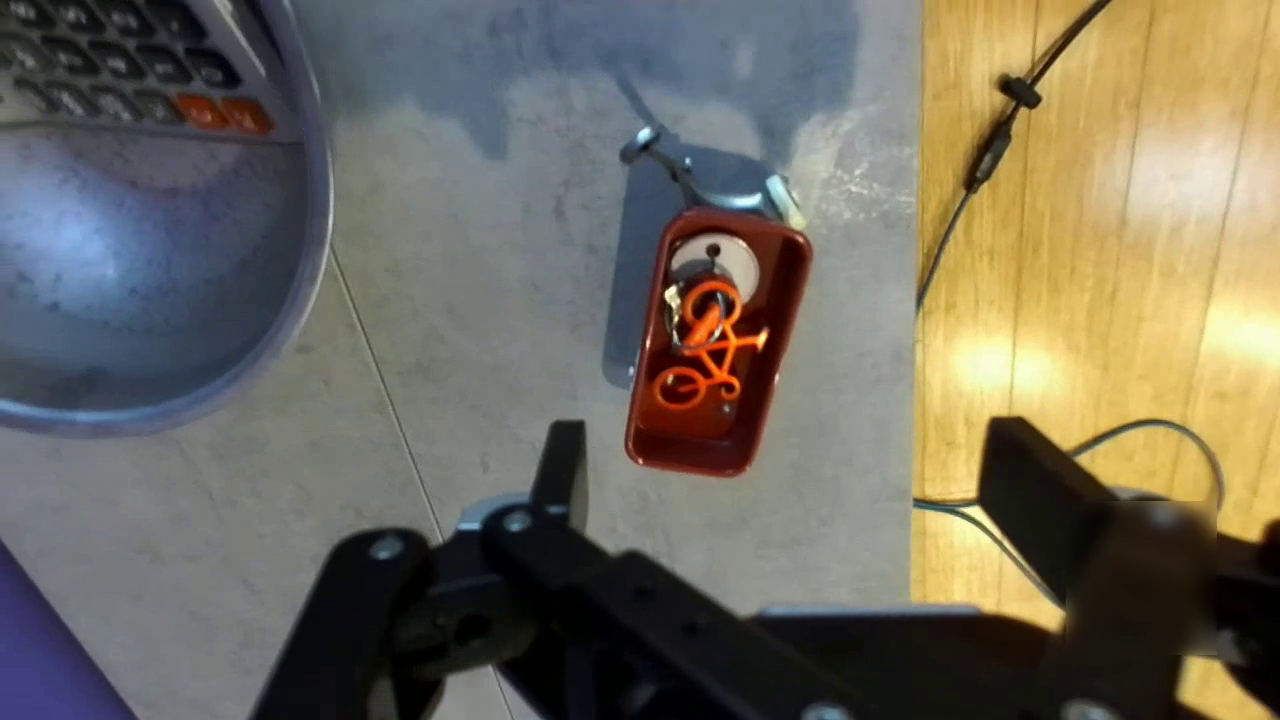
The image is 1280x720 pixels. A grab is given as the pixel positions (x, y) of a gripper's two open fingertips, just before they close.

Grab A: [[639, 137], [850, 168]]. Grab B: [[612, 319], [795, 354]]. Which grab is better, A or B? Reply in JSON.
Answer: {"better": "B", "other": "slips"}

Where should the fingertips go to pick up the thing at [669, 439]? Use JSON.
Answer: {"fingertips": [[613, 309], [799, 339]]}

